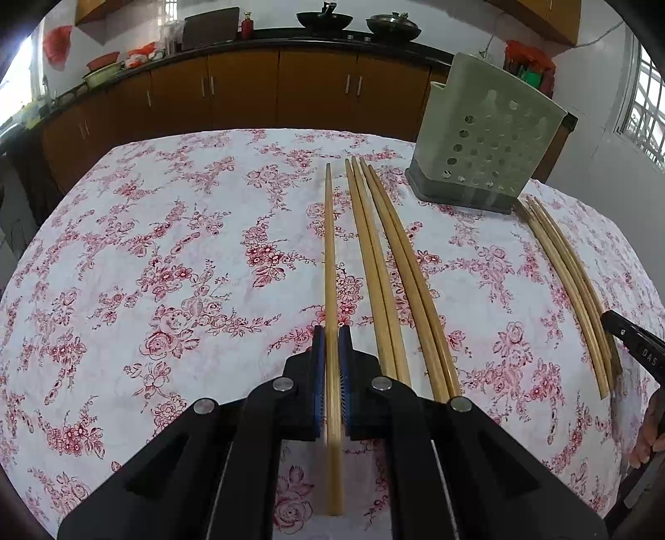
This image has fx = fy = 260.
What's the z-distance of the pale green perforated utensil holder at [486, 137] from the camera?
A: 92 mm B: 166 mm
B
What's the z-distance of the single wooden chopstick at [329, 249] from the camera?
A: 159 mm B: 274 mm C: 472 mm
A
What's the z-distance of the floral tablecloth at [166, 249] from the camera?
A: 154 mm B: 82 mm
A
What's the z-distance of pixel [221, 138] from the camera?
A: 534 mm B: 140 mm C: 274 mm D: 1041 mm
C
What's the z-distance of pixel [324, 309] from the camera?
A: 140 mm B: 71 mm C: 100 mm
A
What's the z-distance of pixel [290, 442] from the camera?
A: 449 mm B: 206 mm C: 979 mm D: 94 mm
D
